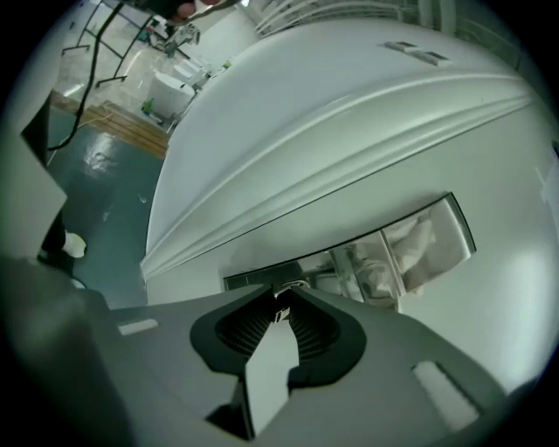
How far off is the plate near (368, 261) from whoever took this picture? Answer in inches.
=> 4.1
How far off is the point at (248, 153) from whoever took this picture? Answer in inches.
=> 9.0
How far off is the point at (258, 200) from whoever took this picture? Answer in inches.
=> 7.5
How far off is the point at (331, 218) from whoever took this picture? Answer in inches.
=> 5.5
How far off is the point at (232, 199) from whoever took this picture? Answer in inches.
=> 8.5
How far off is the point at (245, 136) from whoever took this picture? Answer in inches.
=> 10.1
